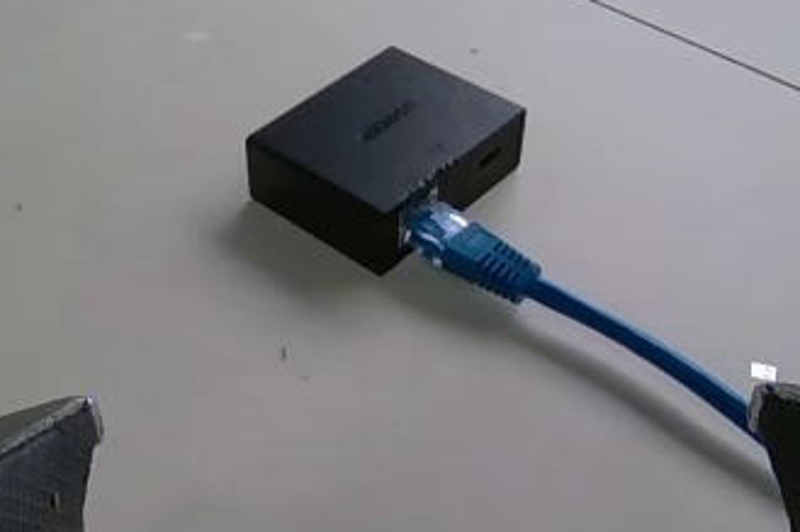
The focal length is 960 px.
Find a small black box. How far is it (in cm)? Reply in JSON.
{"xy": [397, 134], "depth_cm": 22.5}
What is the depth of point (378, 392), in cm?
19.7
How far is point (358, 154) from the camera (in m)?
0.22
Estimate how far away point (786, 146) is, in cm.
25.1
